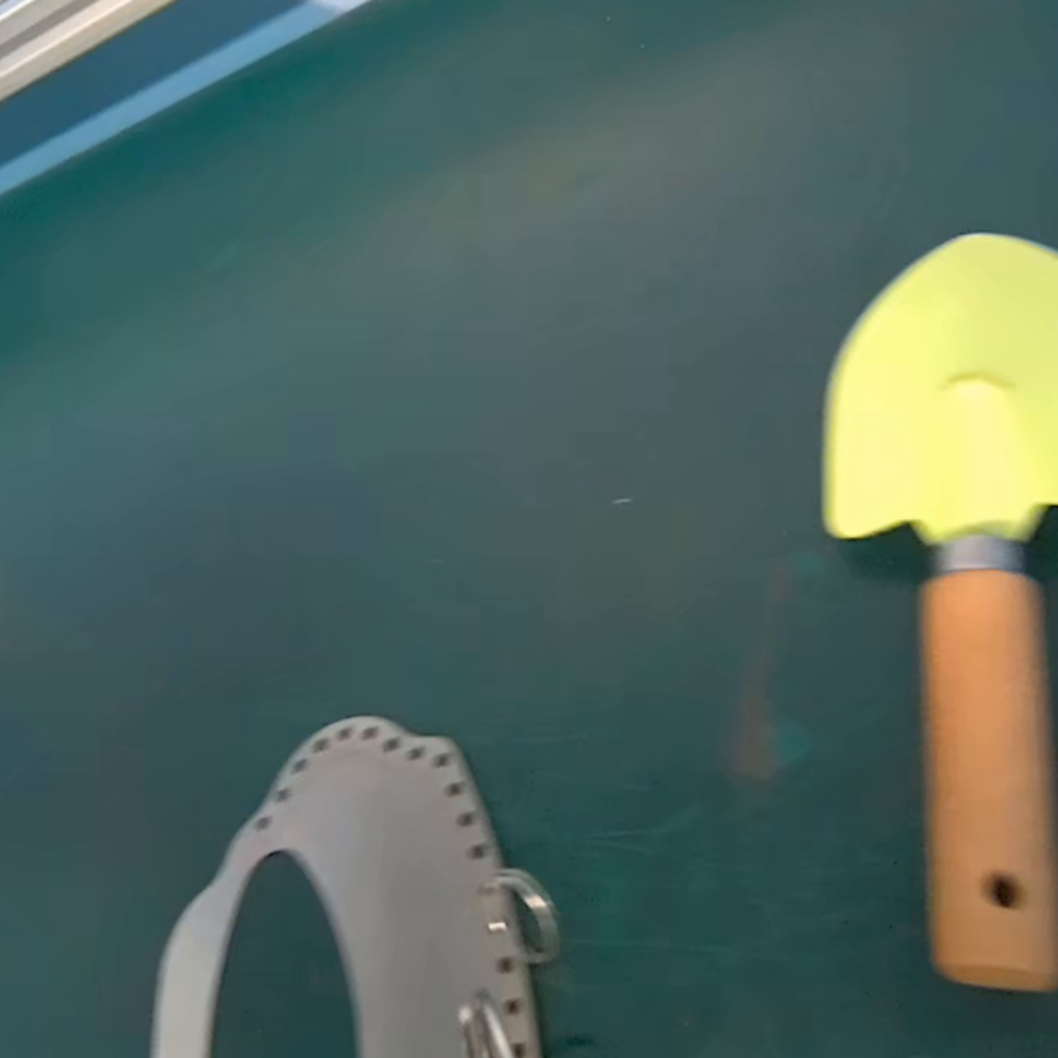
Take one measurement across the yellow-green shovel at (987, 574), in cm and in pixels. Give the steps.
Real size ≈ 18.3 cm
Edge pixels: (979, 986), (995, 237)
Size in pixels = √((995 − 979)² + (986 − 237)²) = 749 px
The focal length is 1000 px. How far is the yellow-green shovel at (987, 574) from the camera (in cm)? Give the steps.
Distance from the camera = focal length × real size / size in pixels = 1000 × 18.3 / 749 = 24.4 cm
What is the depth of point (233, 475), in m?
0.384
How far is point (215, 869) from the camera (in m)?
0.304
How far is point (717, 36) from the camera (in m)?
0.371
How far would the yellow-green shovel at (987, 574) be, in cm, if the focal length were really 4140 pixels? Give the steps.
Distance from the camera = focal length × real size / size in pixels = 4140 × 18.3 / 749 = 101.2 cm
